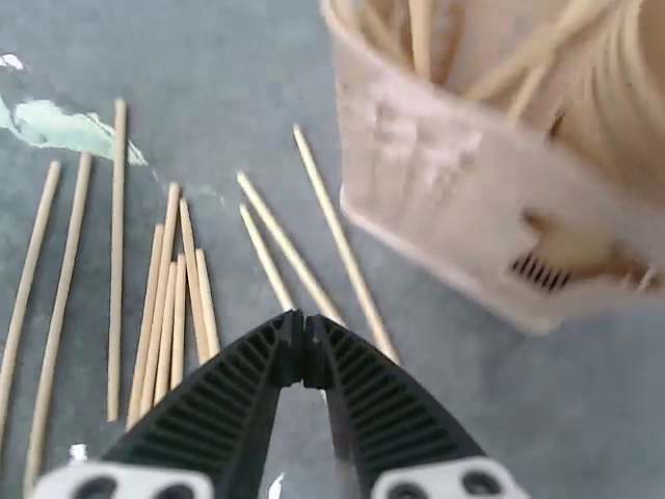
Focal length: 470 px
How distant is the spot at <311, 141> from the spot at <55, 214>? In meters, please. 0.158 meters
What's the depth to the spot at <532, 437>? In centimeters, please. 24.2 centimeters
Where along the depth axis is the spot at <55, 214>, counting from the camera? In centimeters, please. 28.0 centimeters
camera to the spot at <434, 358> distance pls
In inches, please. 10.0 inches
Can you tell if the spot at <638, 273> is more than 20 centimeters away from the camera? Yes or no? no
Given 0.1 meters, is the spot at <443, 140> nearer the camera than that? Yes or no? no
